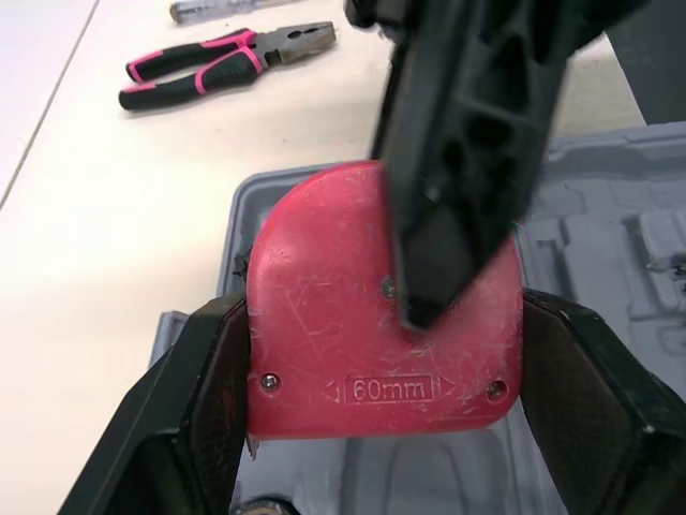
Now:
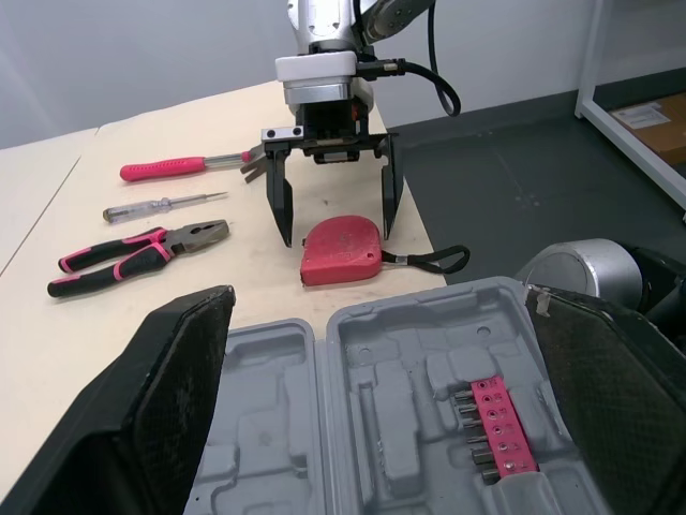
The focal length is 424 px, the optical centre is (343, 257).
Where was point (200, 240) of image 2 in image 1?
[301, 48]
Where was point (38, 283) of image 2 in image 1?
[104, 94]
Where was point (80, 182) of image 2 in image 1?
out of view
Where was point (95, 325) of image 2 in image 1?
[181, 146]
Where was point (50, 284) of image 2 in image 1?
[121, 93]
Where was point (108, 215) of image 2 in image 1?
[176, 12]
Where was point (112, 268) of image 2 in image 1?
[192, 78]
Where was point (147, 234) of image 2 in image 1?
[232, 36]
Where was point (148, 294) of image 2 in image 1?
[239, 115]
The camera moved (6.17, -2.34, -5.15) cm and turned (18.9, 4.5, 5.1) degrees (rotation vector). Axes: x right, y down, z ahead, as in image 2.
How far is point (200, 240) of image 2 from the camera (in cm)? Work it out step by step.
Match in image 1: (301, 48)
Lens distortion: small
Corrected for the turn = (301, 48) rotated by (-18.9, -4.5, -5.1) degrees = (261, 206)
Parallax in x = 261 - 200 = 61 px
Pixels from centre = 261 - 343 = -82 px
Depth = (focal length × move right - pixels from centre × move ahead) / parallax = (424 × 6.17 - (-82) × (-5.15)) / 61 = (2616.08 - 422.3) / 61 = 2193.78 / 61 = 36.0 cm
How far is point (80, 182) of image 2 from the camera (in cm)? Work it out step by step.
Match in image 1: out of view, so can't triangulate
Depth ≈ 50.4 cm
